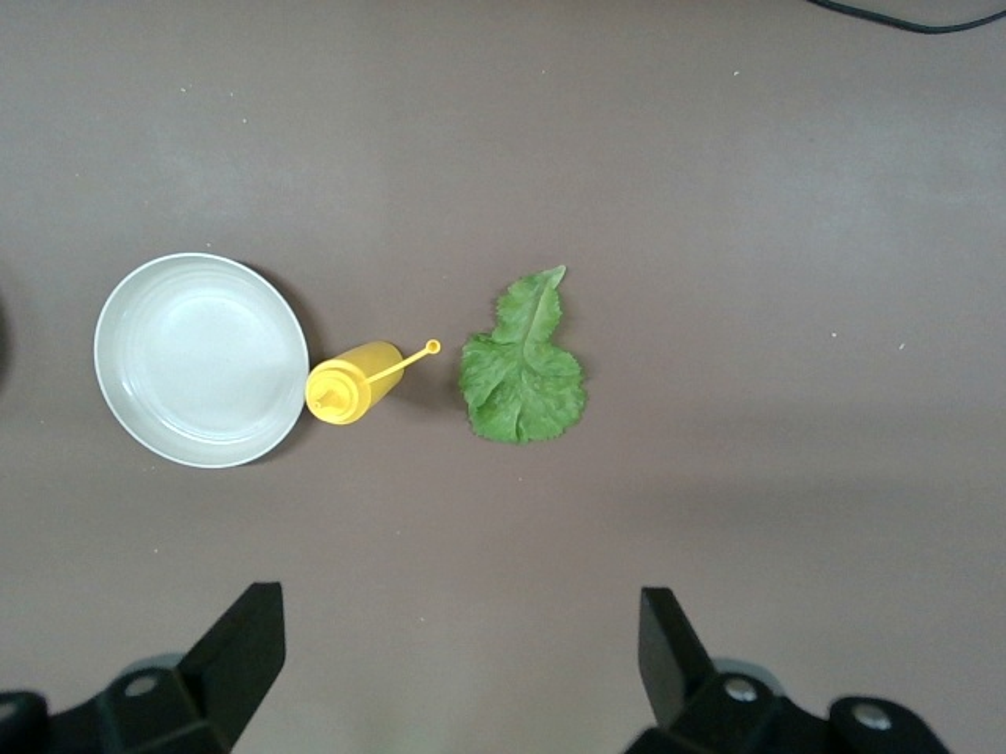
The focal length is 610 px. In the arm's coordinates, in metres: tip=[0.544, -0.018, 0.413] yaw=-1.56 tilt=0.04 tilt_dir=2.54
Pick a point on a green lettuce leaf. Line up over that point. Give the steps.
Green lettuce leaf: at (522, 384)
Where the gripper would land: (501, 380)
Error right in the picture ≈ 0.019 m
Error up in the picture ≈ -0.004 m
Picture right, in the arm's axes = (cos(yaw), sin(yaw)) = (cos(-1.56), sin(-1.56)) = (0.011, -1.000)
Picture up, in the arm's axes = (-sin(yaw), cos(yaw)) = (1.000, 0.011)
Move = error right · picture right + error up · picture up = 0.019 · (0.011, -1.000) + (-0.004) · (1.000, 0.011) = (-0.004, -0.019) m
Goal = tip + move = (0.544, -0.018) + (-0.004, -0.019) = (0.540, -0.037) m
Length of the move = √((-0.004)² + (-0.019)²) = 0.019 m
Lined up to begin with (within 0.02 m)? 0.019 < 0.02, so yes
